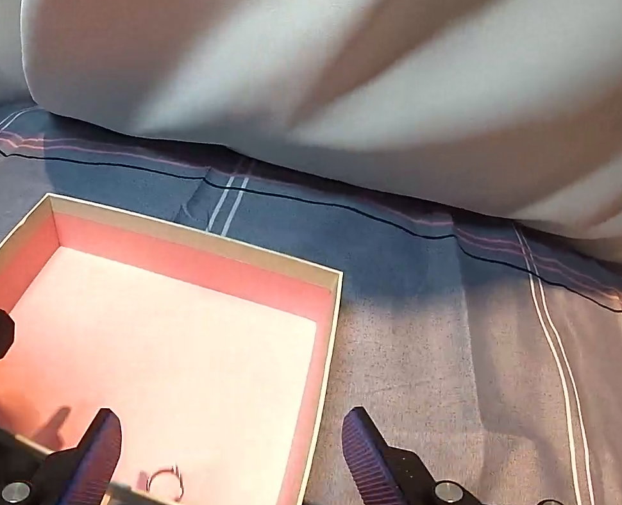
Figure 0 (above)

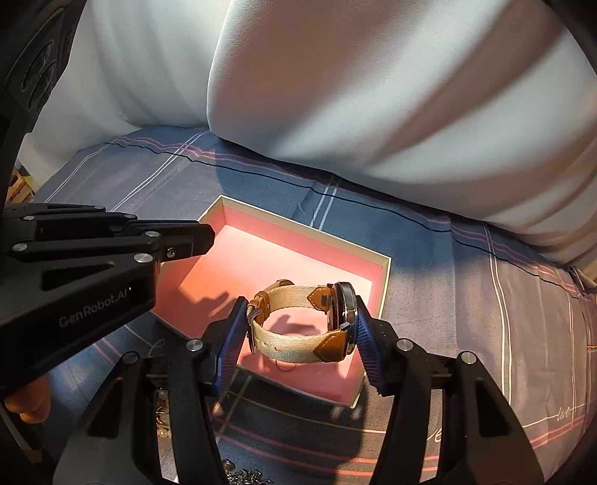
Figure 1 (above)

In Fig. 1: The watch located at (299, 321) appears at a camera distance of 218mm.
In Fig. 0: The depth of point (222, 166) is 357mm.
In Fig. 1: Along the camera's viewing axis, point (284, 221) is 237mm out.
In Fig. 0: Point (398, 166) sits 297mm from the camera.
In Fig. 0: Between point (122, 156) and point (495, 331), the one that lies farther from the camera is point (122, 156).
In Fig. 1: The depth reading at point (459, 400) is 44mm.
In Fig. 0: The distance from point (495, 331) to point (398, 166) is 148mm.
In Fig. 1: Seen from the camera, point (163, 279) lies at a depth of 190mm.
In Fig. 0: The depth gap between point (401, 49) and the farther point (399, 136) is 46mm.
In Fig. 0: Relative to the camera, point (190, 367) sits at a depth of 211mm.
